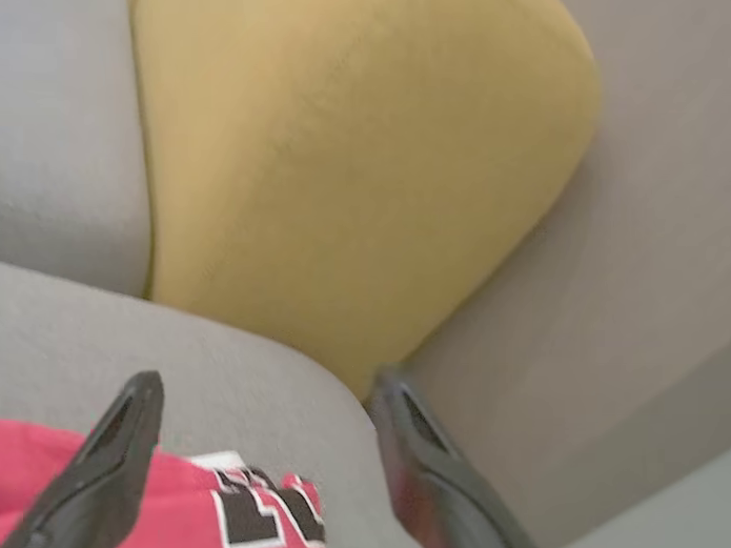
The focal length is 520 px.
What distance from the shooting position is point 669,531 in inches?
19.12

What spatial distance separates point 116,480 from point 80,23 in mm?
874

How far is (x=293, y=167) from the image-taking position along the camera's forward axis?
42.6 cm

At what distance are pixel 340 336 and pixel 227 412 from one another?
24.6 centimetres

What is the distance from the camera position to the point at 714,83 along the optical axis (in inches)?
19.88

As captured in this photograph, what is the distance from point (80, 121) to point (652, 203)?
0.554 meters

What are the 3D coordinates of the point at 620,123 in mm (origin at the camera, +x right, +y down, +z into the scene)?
(229, -135, 549)

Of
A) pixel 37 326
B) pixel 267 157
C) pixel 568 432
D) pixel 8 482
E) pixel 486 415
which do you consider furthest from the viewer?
pixel 486 415

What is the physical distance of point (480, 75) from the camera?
0.435 meters

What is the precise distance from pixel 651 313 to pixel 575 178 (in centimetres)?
15.4

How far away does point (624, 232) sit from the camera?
51.2cm

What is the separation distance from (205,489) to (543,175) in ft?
1.404

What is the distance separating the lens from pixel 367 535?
0.308 metres

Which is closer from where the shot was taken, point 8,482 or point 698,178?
point 8,482

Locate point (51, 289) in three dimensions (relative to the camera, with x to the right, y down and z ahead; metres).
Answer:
(-0.206, 0.008, 0.311)

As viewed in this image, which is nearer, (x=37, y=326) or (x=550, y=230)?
(x=37, y=326)

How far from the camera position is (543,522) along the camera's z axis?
502 millimetres

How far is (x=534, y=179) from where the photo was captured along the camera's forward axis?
0.517 meters

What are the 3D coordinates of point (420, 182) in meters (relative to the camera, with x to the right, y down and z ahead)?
(0.043, -0.076, 0.469)

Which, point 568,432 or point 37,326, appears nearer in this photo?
point 37,326

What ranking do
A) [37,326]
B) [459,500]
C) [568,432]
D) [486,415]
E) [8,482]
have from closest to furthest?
[459,500]
[8,482]
[37,326]
[568,432]
[486,415]

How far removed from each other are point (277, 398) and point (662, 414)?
0.313 m

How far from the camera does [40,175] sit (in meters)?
0.430
